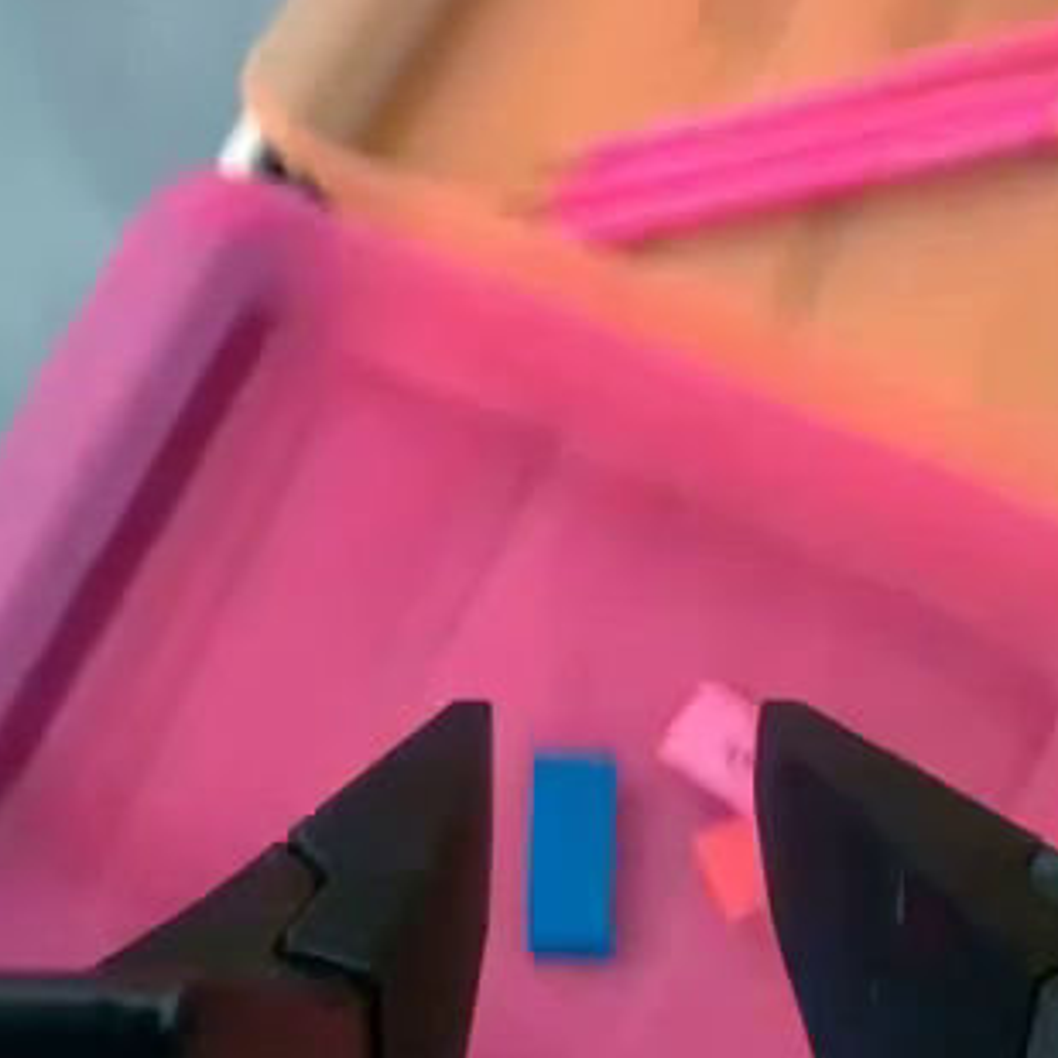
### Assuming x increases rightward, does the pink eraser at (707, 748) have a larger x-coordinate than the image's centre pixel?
yes

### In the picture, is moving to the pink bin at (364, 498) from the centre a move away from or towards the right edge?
away from

